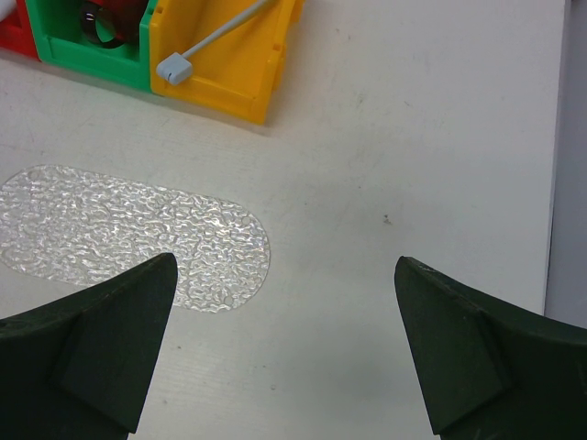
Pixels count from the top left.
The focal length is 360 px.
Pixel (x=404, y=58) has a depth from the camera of 0.42 meters.
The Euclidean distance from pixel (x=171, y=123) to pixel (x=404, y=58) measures 0.28 meters.
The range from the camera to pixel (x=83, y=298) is 0.09 meters.
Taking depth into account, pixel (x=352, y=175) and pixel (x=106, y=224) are 0.27 meters apart.
